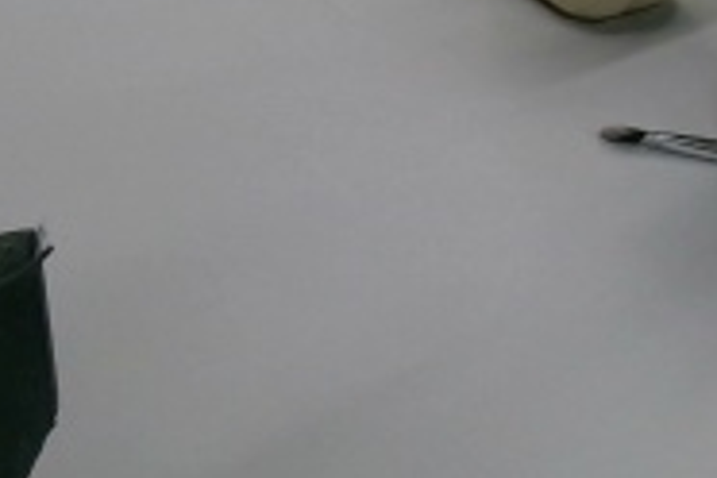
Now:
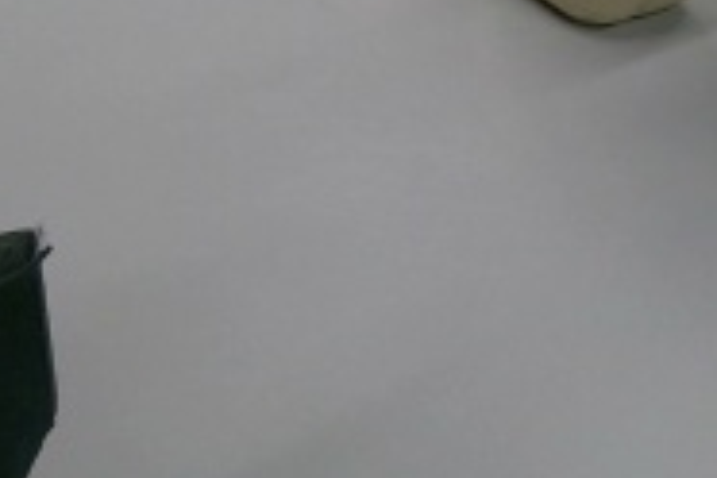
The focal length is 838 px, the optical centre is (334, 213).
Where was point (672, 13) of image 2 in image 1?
[663, 8]
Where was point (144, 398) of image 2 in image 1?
[140, 391]
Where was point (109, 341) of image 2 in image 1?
[105, 334]
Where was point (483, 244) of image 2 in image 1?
[476, 239]
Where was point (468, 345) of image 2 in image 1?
[460, 339]
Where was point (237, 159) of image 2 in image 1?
[231, 153]
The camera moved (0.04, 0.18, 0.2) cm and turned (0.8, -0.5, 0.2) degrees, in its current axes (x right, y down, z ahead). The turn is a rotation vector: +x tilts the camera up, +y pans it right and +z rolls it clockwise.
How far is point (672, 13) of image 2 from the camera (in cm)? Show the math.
Same point in image 1: (663, 8)
Lens distortion: small
Corrected for the turn = (663, 8) rotated by (-0.8, 0.5, -0.2) degrees = (670, 19)
Shift in y = 19 - 13 = 6 px, too small to triangulate
Depth by eye ≈ 38.7 cm
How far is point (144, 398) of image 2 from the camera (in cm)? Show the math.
Same point in image 1: (140, 391)
Lens distortion: small
Corrected for the turn = (140, 391) rotated by (-0.8, 0.5, -0.2) degrees = (148, 404)
Shift in y = 404 - 398 = 6 px, too small to triangulate
Depth by eye ≈ 21.2 cm
